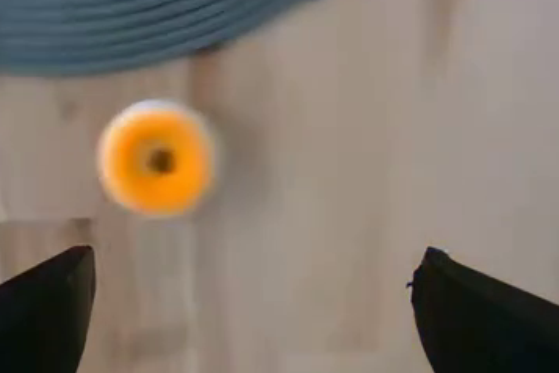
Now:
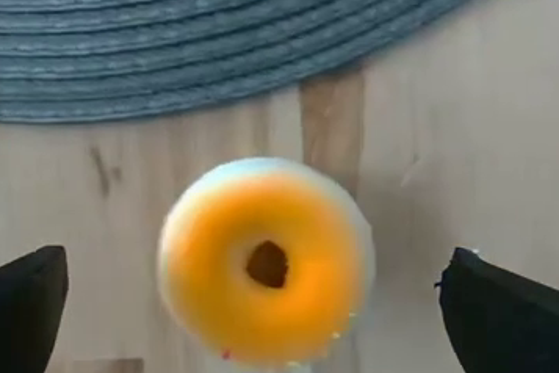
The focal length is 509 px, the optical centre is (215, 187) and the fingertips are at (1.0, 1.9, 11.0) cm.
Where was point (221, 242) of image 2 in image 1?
[137, 147]
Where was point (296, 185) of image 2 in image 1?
[179, 118]
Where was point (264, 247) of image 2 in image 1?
[161, 151]
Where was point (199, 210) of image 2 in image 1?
[124, 129]
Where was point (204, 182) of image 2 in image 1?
[127, 112]
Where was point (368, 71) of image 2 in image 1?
[225, 50]
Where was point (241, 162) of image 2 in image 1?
[150, 101]
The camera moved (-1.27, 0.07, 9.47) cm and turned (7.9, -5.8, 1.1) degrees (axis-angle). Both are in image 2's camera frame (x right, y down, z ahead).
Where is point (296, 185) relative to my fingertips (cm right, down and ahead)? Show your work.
In image 1: (179, 118)
Lens distortion: small
Corrected for the turn = (179, 118) rotated by (-7.9, 5.8, -1.1) degrees = (230, 189)
Parallax in x = 230 - 296 = -66 px
Pixels from centre = 230 - 215 = 15 px
Depth = (focal length * move right - pixels from centre * move ahead) / parallax = (509 * (-1.27) - 15 * 9.47) / (-66) = (-646.43 - 142.05) / (-66) = -788.48 / (-66) = 11.9 cm
Right of the camera = (x - centre x) * depth / focal length = (296 - 215) * 11.9 / 509 = 1.9 cm
Down from the camera = (y - centre y) * depth / focal length = (185 - 187) * 11.9 / 509 = 0.0 cm
Offset = (right, down, depth) - fingertips = (1.9, 0.0, 11.9) - (1.0, 1.9, 11.0) = (0.9, -1.9, 0.9) cm
Is that point where the fingertips would close? no
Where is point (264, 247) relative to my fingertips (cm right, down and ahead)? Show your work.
In image 1: (161, 151)
Lens distortion: small
Corrected for the turn = (161, 151) rotated by (-7.9, 5.8, -1.1) degrees = (213, 222)
Parallax in x = 213 - 264 = -51 px
Pixels from centre = 213 - 215 = -2 px
Depth = (focal length * move right - pixels from centre * move ahead) / parallax = (509 * (-1.27) - (-2) * 9.47) / (-51) = (-646.43 - (-18.94)) / (-51) = -627.49 / (-51) = 12.3 cm
Right of the camera = (x - centre x) * depth / focal length = (264 - 215) * 12.3 / 509 = 1.2 cm
Down from the camera = (y - centre y) * depth / focal length = (247 - 187) * 12.3 / 509 = 1.4 cm
Offset = (right, down, depth) - fingertips = (1.2, 1.4, 12.3) - (1.0, 1.9, 11.0) = (0.2, -0.5, 1.3) cm
Is that point where the fingertips would close? maybe
